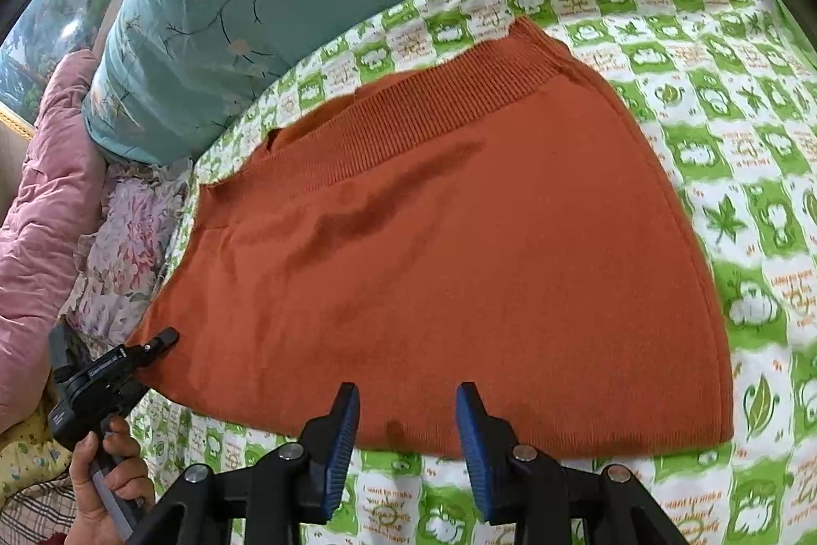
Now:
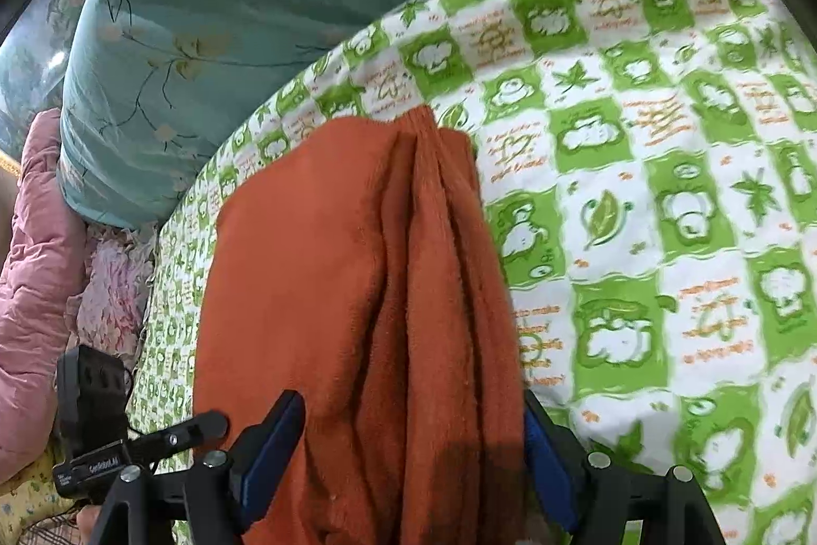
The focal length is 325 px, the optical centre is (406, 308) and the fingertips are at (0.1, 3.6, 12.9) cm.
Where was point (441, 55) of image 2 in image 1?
[536, 2]
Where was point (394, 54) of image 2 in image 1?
out of view
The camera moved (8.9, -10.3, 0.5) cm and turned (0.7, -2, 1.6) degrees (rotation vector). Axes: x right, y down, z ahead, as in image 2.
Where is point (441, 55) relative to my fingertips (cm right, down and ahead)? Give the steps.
Same point in image 1: (536, 2)
Lens distortion: too large to triangulate
Depth by eye ~ 16.0 cm
Right of the camera ~ 2.3 cm
Down from the camera ~ -16.2 cm
Offset = (right, down, depth) - fingertips = (2.3, -16.2, 16.0) - (0.1, 3.6, 12.9) = (2.2, -19.8, 3.1) cm
Between the fingers? no
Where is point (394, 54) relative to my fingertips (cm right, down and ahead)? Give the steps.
Same point in image 1: out of view, so can't triangulate
Depth by eye ~ 16.8 cm
Right of the camera ~ -0.8 cm
Down from the camera ~ -17.0 cm
Offset = (right, down, depth) - fingertips = (-0.8, -17.0, 16.8) - (0.1, 3.6, 12.9) = (-0.9, -20.6, 3.9) cm
Between the fingers? no
